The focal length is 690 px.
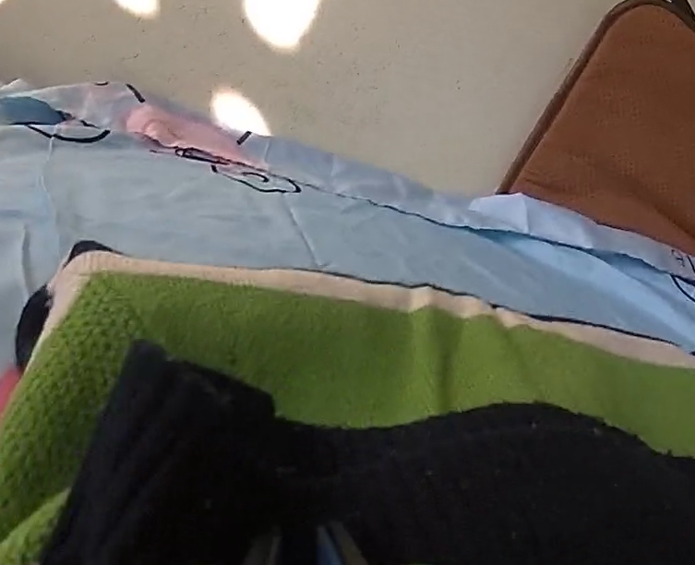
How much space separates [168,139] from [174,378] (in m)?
0.412

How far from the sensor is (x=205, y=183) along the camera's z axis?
439 millimetres

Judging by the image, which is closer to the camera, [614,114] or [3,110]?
[3,110]

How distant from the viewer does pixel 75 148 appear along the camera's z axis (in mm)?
414

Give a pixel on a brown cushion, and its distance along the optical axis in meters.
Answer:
(656, 135), 0.621 meters

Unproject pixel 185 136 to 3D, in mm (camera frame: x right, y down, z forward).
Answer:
(-126, -118, 529)

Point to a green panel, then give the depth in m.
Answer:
(378,375), 0.218 m

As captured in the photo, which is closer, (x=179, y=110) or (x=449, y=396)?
(x=449, y=396)

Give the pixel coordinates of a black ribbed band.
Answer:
(471, 478)

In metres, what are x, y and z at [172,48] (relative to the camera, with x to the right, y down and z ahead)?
(-0.140, -0.196, 0.535)

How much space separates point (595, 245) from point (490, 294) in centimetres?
21.8

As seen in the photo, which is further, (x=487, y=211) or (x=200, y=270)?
(x=487, y=211)

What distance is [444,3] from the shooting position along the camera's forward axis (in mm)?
558

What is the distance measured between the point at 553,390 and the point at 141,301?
14.5 cm

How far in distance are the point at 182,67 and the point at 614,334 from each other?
406 mm

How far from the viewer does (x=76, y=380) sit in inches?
6.32

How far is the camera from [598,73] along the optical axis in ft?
1.917

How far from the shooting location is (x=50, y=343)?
16.8 cm

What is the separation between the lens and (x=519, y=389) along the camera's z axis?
23.0cm

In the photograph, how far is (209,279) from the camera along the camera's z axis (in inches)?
8.17
